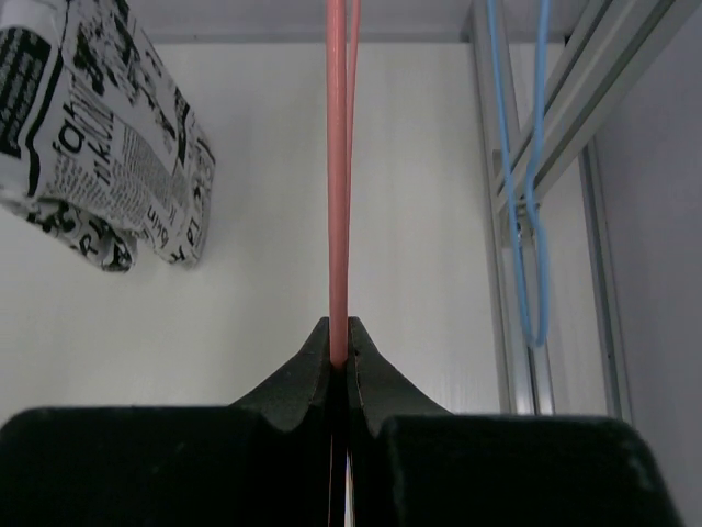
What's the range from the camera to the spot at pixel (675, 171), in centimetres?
40.6
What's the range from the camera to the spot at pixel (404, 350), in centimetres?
48.1
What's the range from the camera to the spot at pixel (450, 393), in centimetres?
46.5
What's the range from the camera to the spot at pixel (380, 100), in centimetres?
57.8
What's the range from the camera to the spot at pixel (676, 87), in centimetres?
41.1
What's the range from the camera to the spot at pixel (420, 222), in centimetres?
52.4
